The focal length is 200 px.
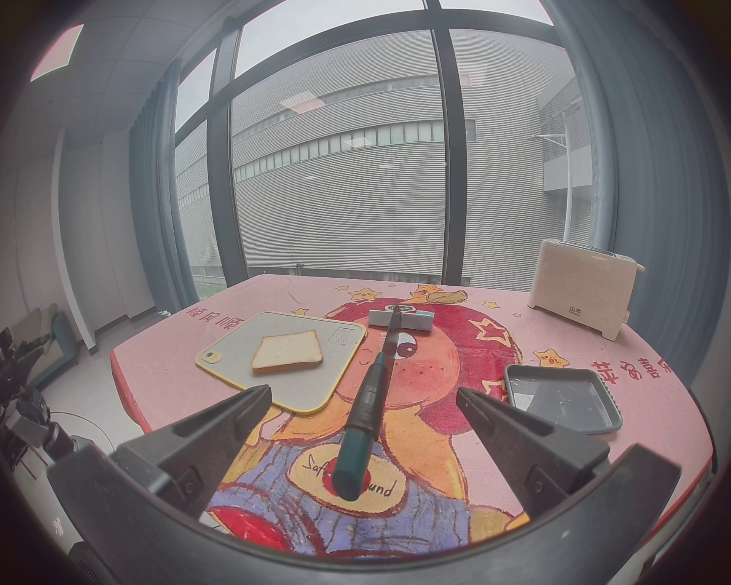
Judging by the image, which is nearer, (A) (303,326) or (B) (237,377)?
(B) (237,377)

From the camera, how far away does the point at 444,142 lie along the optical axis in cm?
69.3

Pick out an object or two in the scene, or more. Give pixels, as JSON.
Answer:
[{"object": "grey tray", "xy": [602, 414]}]

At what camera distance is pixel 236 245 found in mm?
1263

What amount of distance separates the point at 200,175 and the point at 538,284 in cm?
212.5

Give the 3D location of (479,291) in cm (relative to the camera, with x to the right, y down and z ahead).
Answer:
(30.6, -0.1, 48.1)

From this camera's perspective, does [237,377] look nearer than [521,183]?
Yes

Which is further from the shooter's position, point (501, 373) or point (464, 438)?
point (501, 373)

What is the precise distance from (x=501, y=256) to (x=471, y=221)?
0.206 m

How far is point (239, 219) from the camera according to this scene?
1246mm

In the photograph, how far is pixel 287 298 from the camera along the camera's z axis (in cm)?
49.7

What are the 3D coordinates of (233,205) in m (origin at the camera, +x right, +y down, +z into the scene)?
(-0.917, -0.604, 1.172)

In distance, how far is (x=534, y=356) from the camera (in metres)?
0.239

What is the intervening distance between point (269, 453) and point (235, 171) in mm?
1606

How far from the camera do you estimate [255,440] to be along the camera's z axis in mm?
157

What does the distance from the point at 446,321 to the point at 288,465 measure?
33.2cm

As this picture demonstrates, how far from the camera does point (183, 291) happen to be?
143.9 cm

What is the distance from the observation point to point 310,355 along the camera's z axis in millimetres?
264
